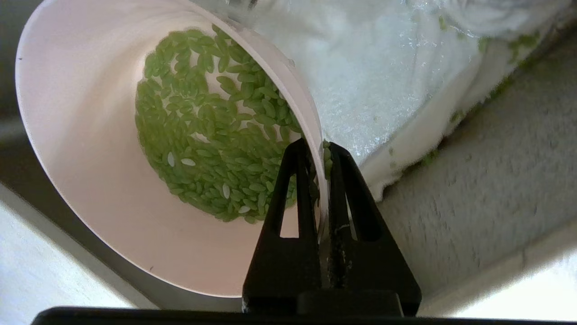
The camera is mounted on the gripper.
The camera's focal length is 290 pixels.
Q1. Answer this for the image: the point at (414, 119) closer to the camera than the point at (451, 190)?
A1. No

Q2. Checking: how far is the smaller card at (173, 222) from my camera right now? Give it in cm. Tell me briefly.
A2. There isn't a smaller card in this view.

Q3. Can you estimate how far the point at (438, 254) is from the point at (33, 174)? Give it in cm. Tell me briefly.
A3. 39.8 cm

